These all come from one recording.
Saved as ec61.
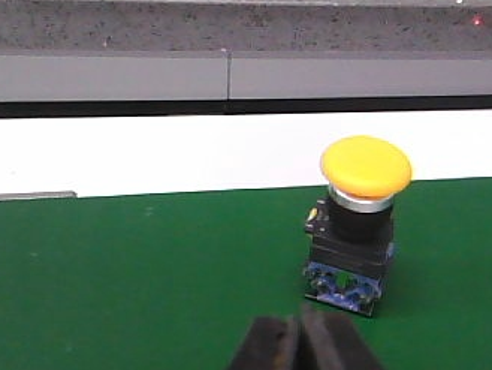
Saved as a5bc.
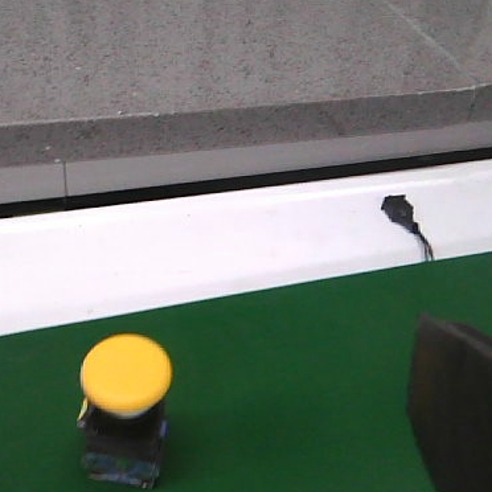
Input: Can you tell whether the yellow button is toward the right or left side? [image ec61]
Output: right
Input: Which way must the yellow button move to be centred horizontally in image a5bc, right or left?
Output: right
